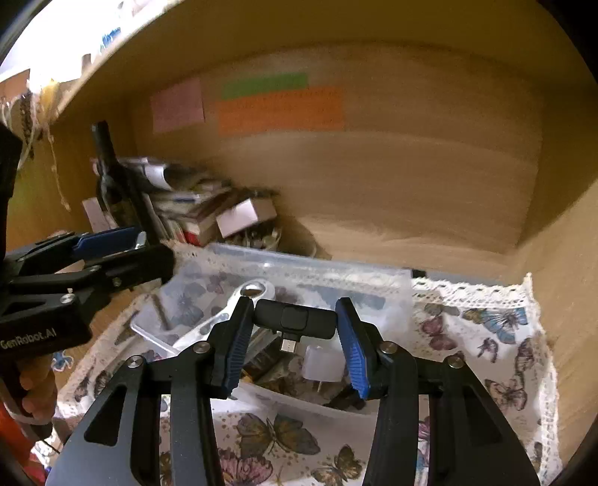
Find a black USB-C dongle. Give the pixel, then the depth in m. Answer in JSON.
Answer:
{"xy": [295, 318], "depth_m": 0.112}

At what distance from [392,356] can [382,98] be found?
300mm

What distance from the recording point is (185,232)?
34.4cm

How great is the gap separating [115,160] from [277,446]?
0.412 metres

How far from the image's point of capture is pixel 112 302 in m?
0.323

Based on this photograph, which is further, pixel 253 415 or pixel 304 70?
pixel 304 70

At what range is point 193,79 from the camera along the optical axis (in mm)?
297

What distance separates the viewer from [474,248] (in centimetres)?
29.4

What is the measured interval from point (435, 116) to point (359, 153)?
125 mm

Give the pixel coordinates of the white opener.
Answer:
(224, 318)

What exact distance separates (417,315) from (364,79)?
12.42 inches

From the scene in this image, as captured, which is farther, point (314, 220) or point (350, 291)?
point (314, 220)

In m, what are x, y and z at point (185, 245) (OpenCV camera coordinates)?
(-0.173, -0.004, 0.345)

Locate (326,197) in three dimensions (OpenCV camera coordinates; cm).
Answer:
(5.3, -7.8, 35.1)

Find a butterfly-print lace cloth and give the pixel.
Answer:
(497,337)

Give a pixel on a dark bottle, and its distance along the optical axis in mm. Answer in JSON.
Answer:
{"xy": [112, 187], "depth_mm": 253}

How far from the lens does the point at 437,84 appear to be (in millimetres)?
197

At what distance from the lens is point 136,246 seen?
147 millimetres

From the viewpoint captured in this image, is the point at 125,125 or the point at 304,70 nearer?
the point at 304,70

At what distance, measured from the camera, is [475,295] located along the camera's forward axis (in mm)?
247

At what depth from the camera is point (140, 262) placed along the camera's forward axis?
0.101 meters
